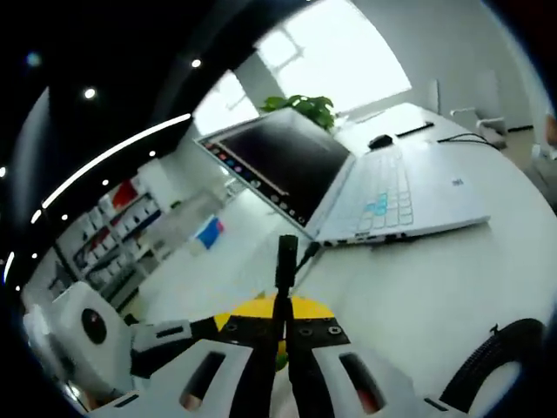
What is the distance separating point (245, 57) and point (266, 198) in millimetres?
3430

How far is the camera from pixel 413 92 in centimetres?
156.4

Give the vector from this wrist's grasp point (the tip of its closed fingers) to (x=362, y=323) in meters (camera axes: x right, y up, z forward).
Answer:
(0.061, -0.048, 0.006)

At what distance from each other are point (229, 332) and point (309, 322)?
0.039m

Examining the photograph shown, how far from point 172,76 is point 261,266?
3.730 meters

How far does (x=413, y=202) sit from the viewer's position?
202 millimetres

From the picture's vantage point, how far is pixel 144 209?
3617 millimetres

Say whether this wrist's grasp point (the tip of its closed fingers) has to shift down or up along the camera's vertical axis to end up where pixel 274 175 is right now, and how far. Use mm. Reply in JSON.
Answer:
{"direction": "up", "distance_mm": 111}

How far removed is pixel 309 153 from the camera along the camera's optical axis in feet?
1.237

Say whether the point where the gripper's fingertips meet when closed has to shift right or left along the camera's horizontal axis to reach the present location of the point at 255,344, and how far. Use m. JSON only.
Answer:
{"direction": "left", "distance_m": 0.022}

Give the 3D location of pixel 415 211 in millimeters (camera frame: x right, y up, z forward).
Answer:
(164, -1, 187)

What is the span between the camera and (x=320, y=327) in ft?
0.239

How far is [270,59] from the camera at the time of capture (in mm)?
2235

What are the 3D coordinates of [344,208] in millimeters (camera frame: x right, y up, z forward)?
(98, 3, 288)

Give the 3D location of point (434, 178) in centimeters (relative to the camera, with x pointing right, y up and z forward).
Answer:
(23.4, 4.8, 21.1)

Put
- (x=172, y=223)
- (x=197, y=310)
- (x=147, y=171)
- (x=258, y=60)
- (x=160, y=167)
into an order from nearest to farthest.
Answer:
1. (x=197, y=310)
2. (x=172, y=223)
3. (x=258, y=60)
4. (x=147, y=171)
5. (x=160, y=167)

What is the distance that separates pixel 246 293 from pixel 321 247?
0.440ft

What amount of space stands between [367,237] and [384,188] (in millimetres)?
116

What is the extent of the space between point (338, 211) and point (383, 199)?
0.251ft

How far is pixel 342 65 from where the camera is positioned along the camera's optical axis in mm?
1847

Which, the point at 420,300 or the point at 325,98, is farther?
the point at 325,98

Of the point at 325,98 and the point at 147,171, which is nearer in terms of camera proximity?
the point at 325,98

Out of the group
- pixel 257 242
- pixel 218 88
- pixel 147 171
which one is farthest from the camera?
pixel 147 171

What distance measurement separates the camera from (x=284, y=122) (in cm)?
41.8

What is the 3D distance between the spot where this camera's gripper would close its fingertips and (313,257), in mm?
137

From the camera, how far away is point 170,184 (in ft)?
14.327

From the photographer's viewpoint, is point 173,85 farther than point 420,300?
Yes
